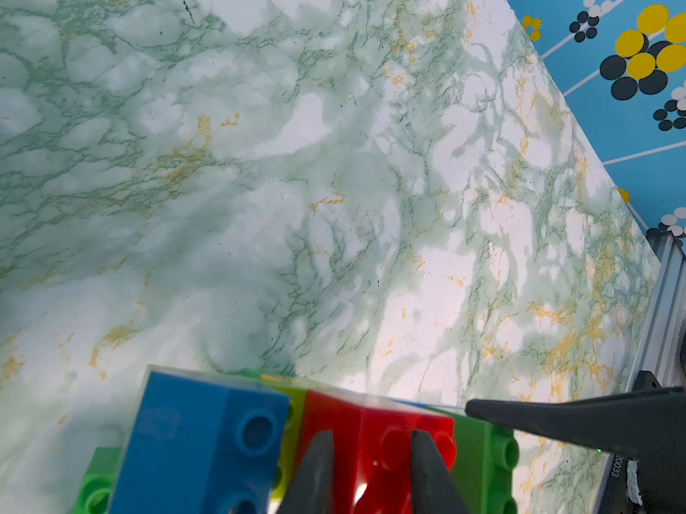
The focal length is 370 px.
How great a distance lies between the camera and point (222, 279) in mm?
210

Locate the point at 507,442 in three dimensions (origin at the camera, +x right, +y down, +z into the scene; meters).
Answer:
(0.054, 0.056, 0.118)

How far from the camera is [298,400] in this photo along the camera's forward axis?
0.116 metres

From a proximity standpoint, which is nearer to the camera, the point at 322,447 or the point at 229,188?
the point at 322,447

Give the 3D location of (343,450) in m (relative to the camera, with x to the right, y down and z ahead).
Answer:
(0.001, 0.046, 0.096)

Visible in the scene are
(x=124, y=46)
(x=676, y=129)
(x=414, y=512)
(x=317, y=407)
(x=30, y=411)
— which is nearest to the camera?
(x=414, y=512)

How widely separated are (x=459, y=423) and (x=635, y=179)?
0.522 meters

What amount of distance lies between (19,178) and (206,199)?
0.080 meters

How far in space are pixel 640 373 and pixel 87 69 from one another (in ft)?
1.774

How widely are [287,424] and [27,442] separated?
13.1 cm

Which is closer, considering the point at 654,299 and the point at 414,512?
the point at 414,512

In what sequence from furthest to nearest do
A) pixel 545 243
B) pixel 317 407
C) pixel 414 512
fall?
pixel 545 243
pixel 317 407
pixel 414 512

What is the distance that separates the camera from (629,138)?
1.474ft

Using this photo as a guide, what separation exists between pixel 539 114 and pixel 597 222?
0.134 metres

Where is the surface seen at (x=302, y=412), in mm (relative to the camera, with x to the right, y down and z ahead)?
(-12, 45, 115)

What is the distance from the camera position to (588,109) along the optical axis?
17.98 inches

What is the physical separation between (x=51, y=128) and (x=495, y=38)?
38.5 cm

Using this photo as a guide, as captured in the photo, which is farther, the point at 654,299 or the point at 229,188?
the point at 654,299

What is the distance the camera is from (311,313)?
0.231 meters

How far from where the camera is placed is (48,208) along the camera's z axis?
7.08 inches

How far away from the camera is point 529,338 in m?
0.318

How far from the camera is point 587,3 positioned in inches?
15.57

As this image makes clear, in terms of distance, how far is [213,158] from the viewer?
0.218 m
